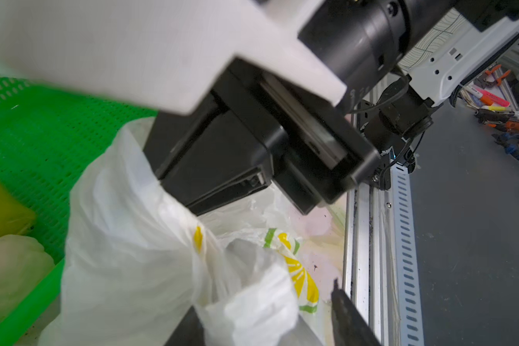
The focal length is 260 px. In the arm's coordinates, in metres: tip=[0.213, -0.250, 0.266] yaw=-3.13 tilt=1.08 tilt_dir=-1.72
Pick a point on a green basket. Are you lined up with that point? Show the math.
Green basket: pixel (5, 126)
Spot straight below the gripper: (273, 305)
Gap right in the image ≈ -0.278 m
Gap up in the image ≈ 0.200 m
Image right, in the arm's axes = (cos(yaw), sin(yaw)) = (cos(-3.13), sin(-3.13)) = (-1.000, -0.012)
Image up, in the arm's axes = (-sin(yaw), cos(yaw)) = (0.012, -1.000)
Move = gap right · image right + gap up · image up = -0.278 · (-1.000, -0.012) + 0.200 · (0.012, -1.000) = (0.280, -0.197) m
New position = tip + move = (0.213, -0.250) + (0.280, -0.197) = (0.493, -0.447) m
Length of the move = √(0.280² + (-0.197)²) = 0.342 m
Lined up (within 0.02 m)? 0.342 ≥ 0.02, so no
